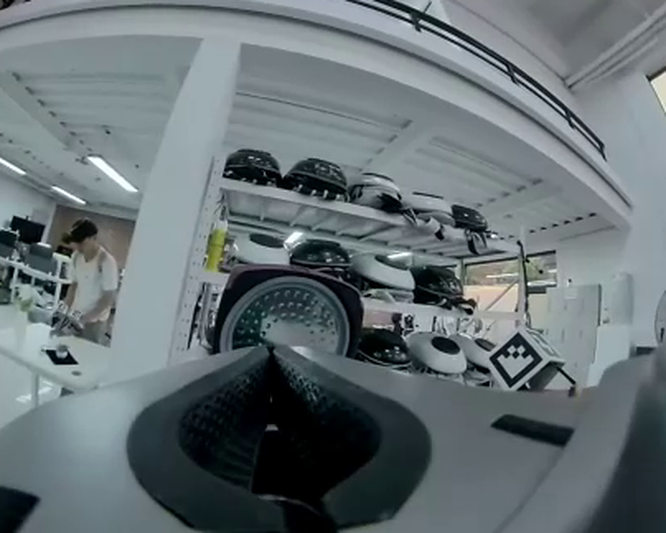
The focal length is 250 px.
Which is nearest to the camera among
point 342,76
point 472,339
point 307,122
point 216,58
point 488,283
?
point 216,58

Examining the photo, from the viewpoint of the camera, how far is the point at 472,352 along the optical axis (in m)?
1.58

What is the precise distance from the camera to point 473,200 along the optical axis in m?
3.45

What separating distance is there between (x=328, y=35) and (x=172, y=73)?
1.05 meters

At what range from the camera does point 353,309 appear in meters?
0.47

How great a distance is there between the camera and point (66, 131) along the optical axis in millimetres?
1743

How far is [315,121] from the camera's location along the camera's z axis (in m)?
2.04

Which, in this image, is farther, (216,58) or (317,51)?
(317,51)

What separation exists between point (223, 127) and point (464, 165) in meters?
2.55

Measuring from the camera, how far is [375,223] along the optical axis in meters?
1.36

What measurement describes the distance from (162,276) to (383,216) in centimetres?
104.2

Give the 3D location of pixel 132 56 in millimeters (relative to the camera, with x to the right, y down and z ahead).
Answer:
(-1181, -1309, 886)

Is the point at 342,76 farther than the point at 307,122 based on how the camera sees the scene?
No

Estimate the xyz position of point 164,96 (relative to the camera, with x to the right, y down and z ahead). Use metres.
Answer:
(-1.442, -1.516, 1.557)

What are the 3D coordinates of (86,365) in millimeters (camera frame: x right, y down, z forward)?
(-1333, 639, 957)

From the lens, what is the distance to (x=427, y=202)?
1371 mm

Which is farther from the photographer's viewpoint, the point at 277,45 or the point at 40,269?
the point at 40,269

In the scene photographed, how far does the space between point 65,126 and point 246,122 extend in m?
2.59

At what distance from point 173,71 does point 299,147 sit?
1552mm

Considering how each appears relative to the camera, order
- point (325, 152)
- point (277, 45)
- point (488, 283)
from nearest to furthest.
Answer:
point (277, 45) → point (325, 152) → point (488, 283)

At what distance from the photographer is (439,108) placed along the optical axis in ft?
4.79

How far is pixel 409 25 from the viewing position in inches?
66.15

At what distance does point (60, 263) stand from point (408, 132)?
5.61 metres
